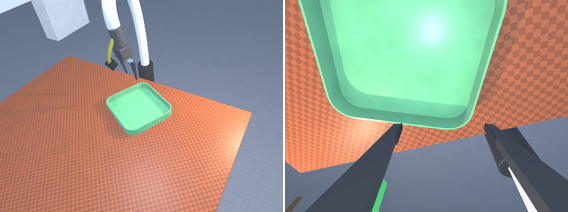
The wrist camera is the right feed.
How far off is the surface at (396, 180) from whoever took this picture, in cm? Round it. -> 171
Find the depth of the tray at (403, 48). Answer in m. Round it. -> 0.22
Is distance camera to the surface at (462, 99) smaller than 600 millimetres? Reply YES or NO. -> YES
